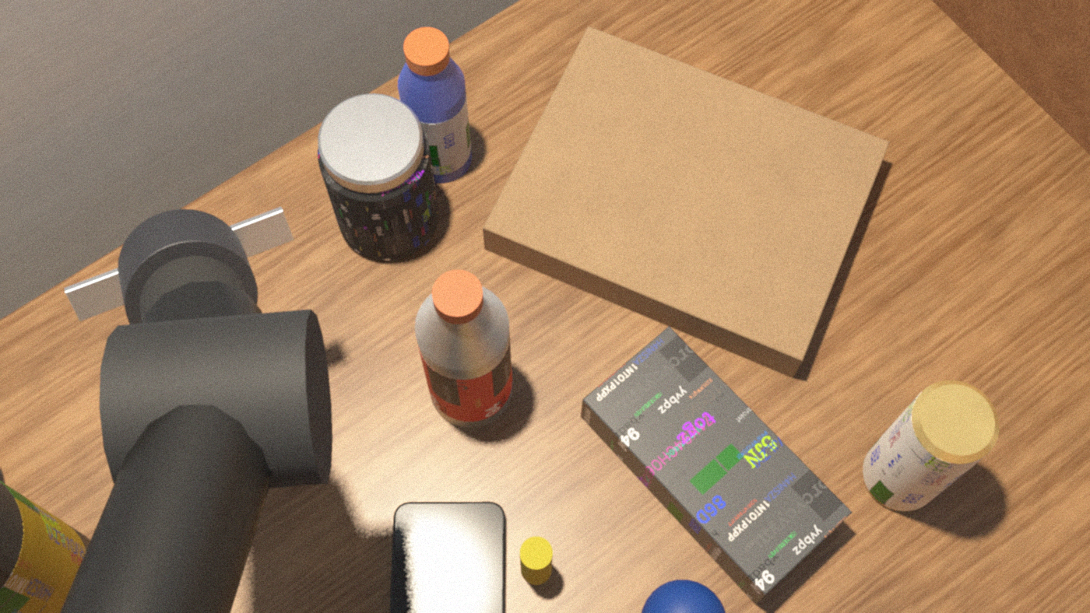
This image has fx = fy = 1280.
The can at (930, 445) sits 77cm from the camera.
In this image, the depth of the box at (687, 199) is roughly 93cm.
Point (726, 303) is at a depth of 90cm.
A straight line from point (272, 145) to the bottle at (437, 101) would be 35cm long.
